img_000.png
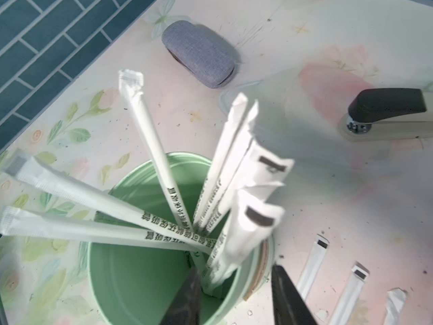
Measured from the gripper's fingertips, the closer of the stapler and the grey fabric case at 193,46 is the stapler.
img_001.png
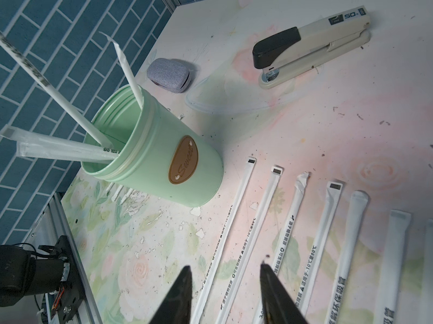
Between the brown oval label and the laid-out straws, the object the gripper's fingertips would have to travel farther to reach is the laid-out straws.
